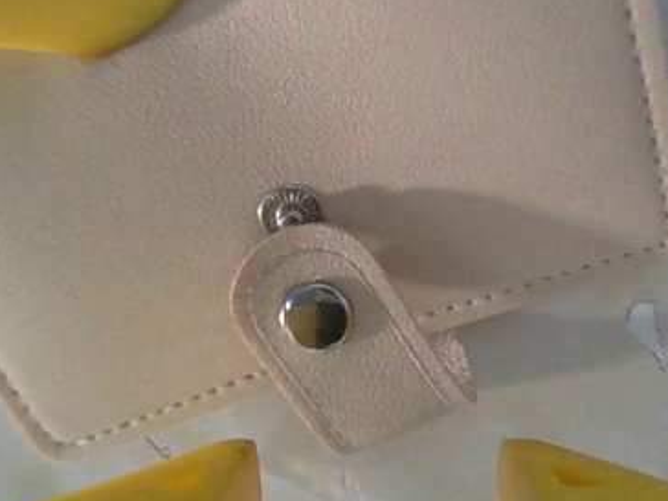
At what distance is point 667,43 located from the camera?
4.27 inches

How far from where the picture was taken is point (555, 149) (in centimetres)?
9.4

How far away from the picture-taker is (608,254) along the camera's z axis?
0.100 m

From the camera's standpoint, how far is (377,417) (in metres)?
0.107

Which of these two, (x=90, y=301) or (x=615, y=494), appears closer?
(x=615, y=494)

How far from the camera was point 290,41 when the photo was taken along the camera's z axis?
9.1 cm

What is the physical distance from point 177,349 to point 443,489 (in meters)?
0.052

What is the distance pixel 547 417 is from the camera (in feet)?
0.396

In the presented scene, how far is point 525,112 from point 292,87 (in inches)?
1.21

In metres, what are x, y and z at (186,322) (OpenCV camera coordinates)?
(-0.021, 0.010, 0.108)

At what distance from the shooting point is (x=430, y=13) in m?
0.089

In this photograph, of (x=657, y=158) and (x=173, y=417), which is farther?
(x=173, y=417)

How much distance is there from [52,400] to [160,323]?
22 millimetres

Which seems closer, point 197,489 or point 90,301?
point 197,489

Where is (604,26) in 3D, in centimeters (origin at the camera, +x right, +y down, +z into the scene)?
(3.4, -2.8, 8.8)

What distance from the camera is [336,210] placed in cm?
10.0

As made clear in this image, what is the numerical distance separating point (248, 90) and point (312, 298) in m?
0.029

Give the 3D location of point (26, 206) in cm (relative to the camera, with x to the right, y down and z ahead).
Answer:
(-4.3, -0.6, 10.2)

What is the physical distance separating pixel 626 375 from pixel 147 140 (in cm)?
8.4

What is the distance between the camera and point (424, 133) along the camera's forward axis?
95 millimetres

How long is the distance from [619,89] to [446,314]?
0.131ft
